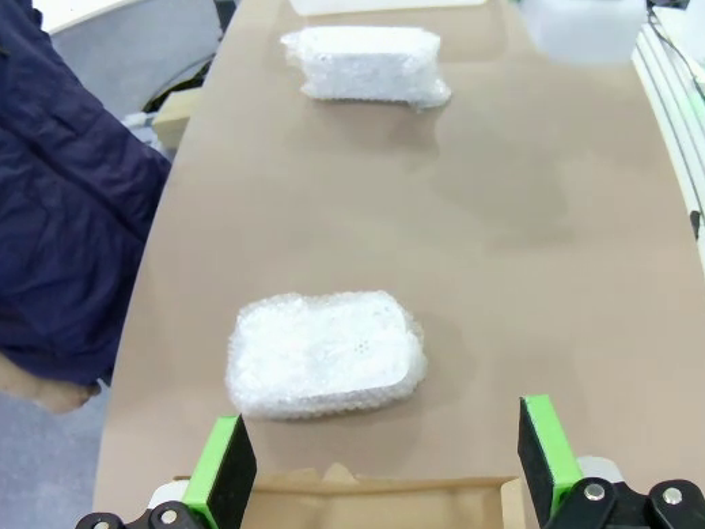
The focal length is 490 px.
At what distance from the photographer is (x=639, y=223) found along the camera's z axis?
44.2cm

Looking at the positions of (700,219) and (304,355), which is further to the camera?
(700,219)

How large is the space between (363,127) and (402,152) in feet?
0.209

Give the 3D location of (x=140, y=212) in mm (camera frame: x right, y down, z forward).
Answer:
(-288, -71, 628)

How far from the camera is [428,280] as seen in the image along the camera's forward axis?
45.4cm

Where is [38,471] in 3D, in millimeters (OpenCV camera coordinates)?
(-1157, 736, 1436)

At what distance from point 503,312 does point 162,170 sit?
510mm

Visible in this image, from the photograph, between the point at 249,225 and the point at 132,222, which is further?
the point at 132,222

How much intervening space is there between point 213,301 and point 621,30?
0.424 metres

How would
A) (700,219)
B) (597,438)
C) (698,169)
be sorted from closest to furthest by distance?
(597,438) → (700,219) → (698,169)

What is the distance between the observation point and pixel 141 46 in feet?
7.532

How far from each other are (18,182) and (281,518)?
439 mm

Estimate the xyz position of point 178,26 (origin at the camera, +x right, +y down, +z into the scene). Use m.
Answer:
(-0.930, -1.258, 2.302)

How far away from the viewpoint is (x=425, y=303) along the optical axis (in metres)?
0.443

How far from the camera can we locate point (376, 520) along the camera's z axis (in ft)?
1.175

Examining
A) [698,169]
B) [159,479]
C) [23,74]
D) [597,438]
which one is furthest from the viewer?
[698,169]

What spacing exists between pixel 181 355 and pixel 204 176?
0.222 m

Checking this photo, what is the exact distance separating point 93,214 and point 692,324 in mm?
667

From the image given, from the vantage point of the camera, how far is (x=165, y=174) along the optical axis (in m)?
0.673

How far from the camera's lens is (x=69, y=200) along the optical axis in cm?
51.7

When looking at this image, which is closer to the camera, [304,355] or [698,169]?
[304,355]

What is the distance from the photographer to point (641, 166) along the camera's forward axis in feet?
1.547

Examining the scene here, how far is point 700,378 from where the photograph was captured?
14.16 inches
